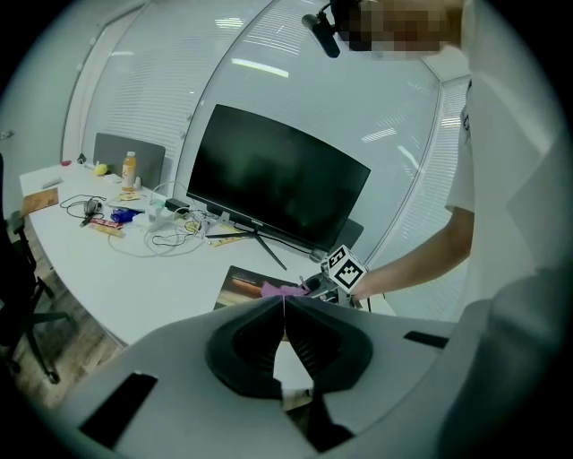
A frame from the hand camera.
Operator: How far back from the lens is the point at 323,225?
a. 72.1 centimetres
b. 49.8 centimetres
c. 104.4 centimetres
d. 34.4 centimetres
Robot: b.
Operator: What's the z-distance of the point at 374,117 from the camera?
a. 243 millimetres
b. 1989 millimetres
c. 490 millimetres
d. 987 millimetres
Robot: c.
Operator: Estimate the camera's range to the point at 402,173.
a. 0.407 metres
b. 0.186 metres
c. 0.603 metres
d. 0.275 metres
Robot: c.
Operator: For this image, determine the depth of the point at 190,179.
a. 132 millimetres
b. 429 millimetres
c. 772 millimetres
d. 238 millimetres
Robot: b.
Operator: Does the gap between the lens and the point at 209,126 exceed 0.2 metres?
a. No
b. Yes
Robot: b.
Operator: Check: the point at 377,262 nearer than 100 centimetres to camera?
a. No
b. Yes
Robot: b.
